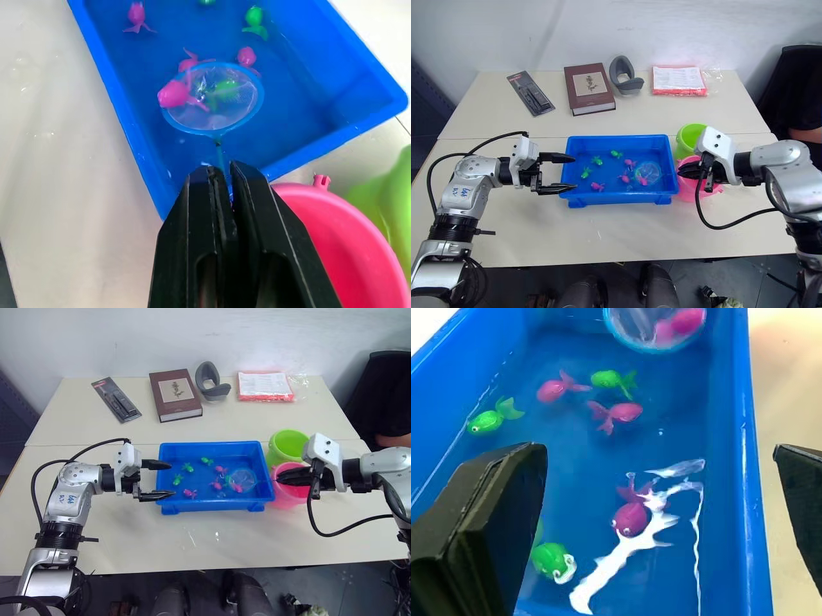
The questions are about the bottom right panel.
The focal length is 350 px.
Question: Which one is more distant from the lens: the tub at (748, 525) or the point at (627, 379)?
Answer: point at (627, 379)

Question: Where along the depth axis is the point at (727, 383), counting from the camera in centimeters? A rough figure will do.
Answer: 20

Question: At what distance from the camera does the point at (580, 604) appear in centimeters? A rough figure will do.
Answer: 17

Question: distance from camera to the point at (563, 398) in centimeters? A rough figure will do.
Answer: 26

